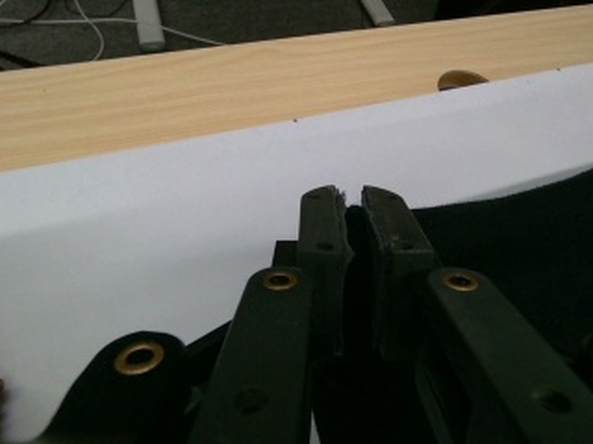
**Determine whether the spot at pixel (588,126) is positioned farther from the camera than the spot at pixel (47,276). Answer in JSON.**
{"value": true}

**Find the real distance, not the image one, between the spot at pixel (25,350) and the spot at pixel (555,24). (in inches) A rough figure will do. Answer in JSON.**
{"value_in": 18}

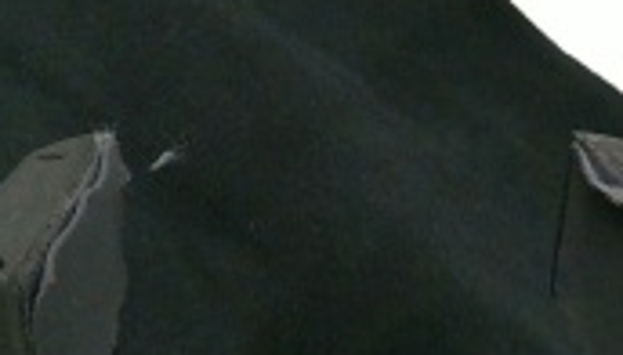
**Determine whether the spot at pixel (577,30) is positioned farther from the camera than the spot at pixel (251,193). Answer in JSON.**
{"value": true}

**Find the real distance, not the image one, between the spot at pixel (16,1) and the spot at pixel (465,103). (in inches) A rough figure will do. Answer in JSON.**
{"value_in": 5}

